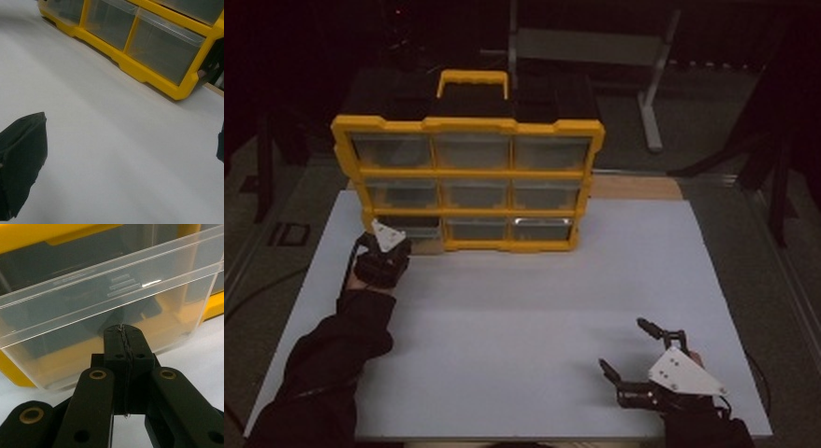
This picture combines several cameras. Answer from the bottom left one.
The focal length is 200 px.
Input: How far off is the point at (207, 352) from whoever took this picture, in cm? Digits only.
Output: 16.4
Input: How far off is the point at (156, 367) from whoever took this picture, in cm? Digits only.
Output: 8.4
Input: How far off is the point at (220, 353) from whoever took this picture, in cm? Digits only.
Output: 16.2
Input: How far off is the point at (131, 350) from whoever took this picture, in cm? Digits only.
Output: 8.4
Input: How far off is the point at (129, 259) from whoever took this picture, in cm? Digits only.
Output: 9.0
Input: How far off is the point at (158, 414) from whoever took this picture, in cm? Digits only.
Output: 7.2
